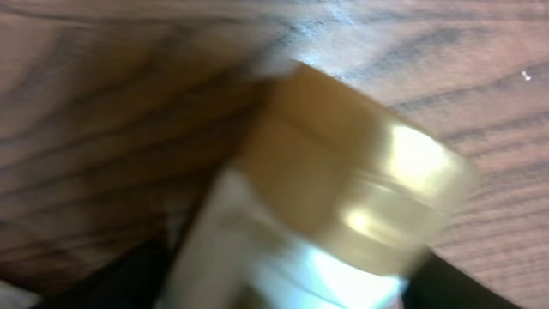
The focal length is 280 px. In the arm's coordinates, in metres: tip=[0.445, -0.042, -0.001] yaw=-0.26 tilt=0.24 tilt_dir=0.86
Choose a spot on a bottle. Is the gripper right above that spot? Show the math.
Bottle: at (334, 257)
Going straight down, the gripper lands at: (273, 254)
Offset right in the picture ≈ 0.013 m
Offset up in the picture ≈ 0.015 m
Picture right, in the arm's axes = (cos(yaw), sin(yaw)) = (cos(-0.26), sin(-0.26)) = (0.966, -0.257)
Picture up, in the arm's axes = (-sin(yaw), cos(yaw)) = (0.257, 0.966)
Move = offset right × picture right + offset up × picture up = 0.013 × (0.966, -0.257) + 0.015 × (0.257, 0.966) = (0.016, 0.011) m
New position = tip + move = (0.445, -0.042) + (0.016, 0.011) = (0.461, -0.031) m
Length of the move = √(0.016² + 0.011²) = 0.019 m
Lined up (within 0.02 m)? 0.019 < 0.02, so yes
